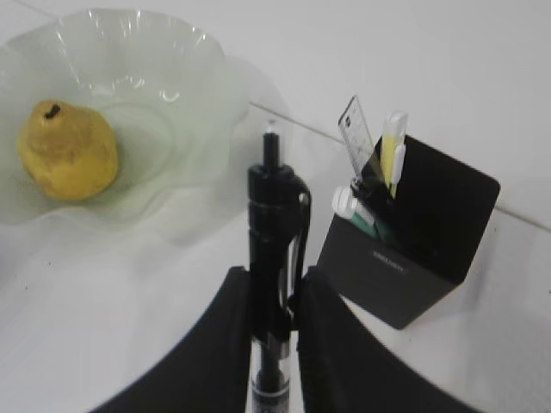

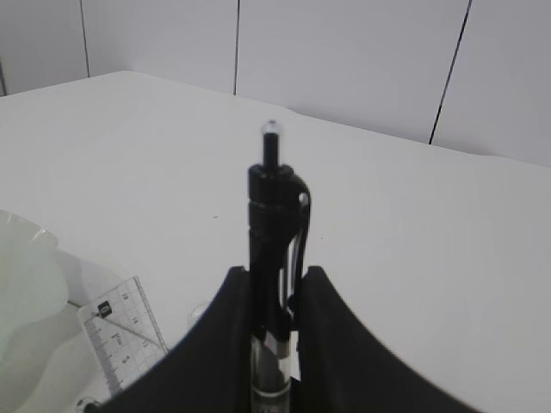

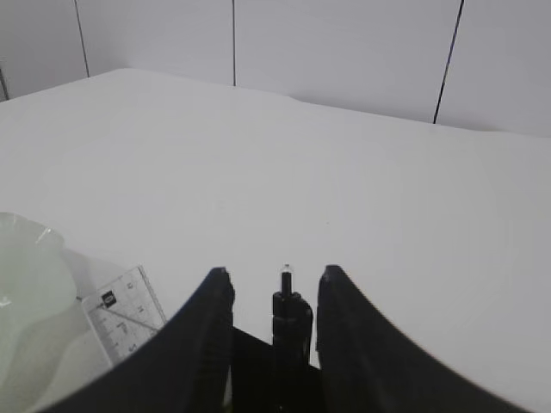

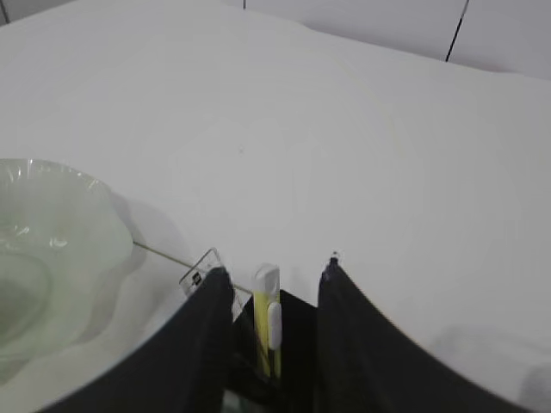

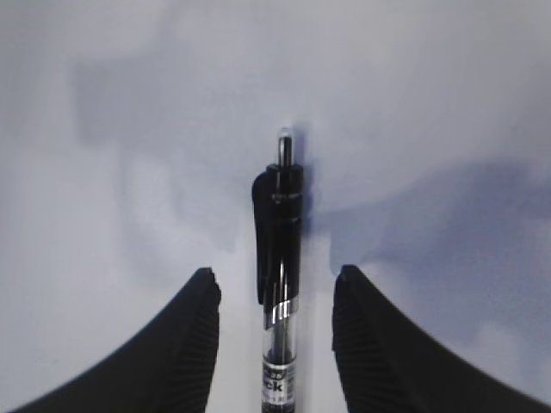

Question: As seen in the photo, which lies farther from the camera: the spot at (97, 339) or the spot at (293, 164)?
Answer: The spot at (97, 339)

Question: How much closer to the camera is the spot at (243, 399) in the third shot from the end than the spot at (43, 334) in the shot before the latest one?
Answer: 12.6 cm

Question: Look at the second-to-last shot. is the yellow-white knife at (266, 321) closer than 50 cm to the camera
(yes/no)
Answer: Yes

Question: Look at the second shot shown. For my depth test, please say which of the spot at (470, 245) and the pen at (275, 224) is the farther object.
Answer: The spot at (470, 245)

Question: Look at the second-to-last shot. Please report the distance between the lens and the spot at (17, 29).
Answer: 70.2 cm

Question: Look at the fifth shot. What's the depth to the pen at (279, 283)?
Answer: 13.4 cm

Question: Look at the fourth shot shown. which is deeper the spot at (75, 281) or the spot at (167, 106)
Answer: The spot at (167, 106)

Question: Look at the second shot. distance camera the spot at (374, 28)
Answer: 70.4 cm

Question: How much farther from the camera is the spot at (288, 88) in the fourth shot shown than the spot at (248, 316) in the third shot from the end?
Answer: 28.7 cm

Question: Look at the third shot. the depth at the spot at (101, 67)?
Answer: 101.0 cm

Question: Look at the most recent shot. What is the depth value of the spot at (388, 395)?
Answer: 7.1 cm

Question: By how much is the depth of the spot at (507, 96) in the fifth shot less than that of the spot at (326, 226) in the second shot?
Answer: 35.3 cm

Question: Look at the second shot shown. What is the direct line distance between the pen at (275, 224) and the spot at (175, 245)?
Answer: 32.5 cm

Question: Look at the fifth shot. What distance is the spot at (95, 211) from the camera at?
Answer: 15.7 cm

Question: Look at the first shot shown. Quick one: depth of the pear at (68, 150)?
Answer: 29.4 cm

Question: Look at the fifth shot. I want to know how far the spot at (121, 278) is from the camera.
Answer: 16.2 cm

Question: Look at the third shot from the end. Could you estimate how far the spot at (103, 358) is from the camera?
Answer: 28.8 cm

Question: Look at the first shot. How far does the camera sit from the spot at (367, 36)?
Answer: 45.5 cm

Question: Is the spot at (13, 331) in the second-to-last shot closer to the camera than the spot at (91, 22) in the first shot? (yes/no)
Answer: Yes

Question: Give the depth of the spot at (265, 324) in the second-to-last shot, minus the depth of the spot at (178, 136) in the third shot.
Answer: -41.1 cm

